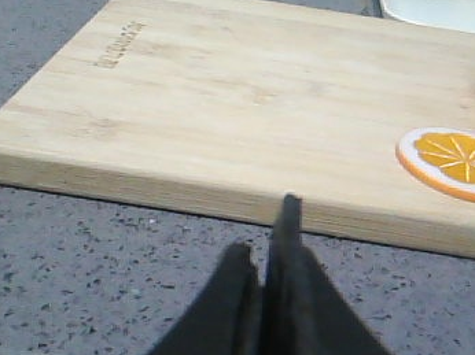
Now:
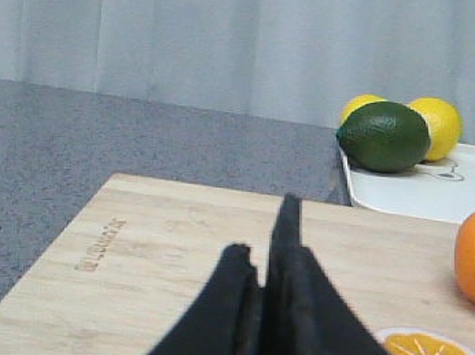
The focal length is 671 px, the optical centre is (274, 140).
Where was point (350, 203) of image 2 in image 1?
[383, 16]
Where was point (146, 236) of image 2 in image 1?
[167, 38]
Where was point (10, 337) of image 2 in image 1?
[29, 123]
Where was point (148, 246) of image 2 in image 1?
[170, 47]
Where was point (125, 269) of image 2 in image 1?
[146, 67]
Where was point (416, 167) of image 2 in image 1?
out of view
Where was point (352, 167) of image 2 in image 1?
out of view
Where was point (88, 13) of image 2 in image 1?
out of view
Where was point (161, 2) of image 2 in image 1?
out of view
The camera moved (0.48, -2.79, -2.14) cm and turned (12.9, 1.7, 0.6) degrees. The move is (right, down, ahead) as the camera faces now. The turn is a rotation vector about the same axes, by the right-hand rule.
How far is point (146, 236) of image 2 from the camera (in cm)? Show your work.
Match in image 1: (167, 38)
Lens distortion: small
Corrected for the turn = (167, 38) rotated by (-12.9, -1.7, -0.6) degrees = (147, 191)
Disparity in y = 191 - 236 = -45 px
Pixels from centre = 191 - 140 = 51 px
Depth = (focal length * move down - pixels from centre * move ahead) / disparity = (671 * (-2.79) - 51 * (-2.14)) / (-45) = (-1872.09 - (-109.14)) / (-45) = -1762.95 / (-45) = 39.2 cm
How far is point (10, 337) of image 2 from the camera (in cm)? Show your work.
Match in image 1: (29, 123)
Lens distortion: small
Corrected for the turn = (29, 123) rotated by (-12.9, -1.7, -0.6) degrees = (1, 279)
Disparity in y = 279 - 337 = -58 px
Pixels from centre = 279 - 140 = 139 px
Depth = (focal length * move down - pixels from centre * move ahead) / disparity = (671 * (-2.79) - 139 * (-2.14)) / (-58) = (-1872.09 - (-297.46)) / (-58) = -1574.63 / (-58) = 27.1 cm
